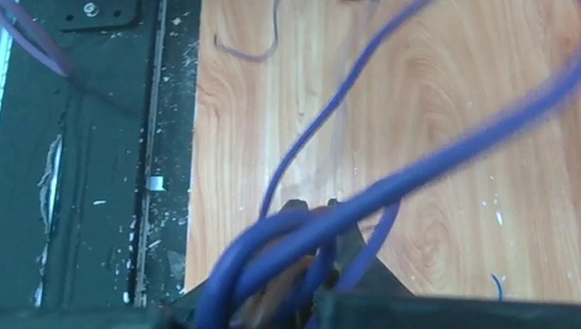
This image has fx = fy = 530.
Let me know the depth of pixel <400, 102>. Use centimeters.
36.9 cm
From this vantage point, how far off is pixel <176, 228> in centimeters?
38.7 cm
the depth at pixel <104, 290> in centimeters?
37.4 cm
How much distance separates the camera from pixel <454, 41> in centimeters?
37.3 cm
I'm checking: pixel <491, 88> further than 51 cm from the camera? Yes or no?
no
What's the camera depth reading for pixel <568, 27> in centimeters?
35.9 cm
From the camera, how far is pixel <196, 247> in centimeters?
37.1 cm
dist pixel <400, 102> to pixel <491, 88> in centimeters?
6.4 cm
